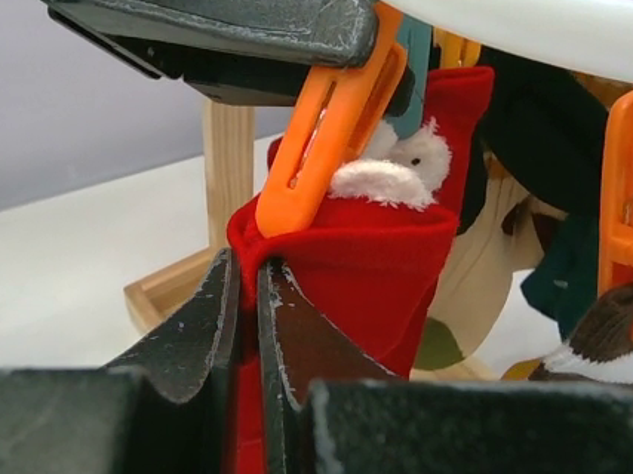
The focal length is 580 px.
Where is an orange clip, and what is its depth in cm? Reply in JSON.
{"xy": [344, 101], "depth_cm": 12.9}
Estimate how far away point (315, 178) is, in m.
0.13
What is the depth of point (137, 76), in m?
0.80
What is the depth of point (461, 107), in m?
0.17
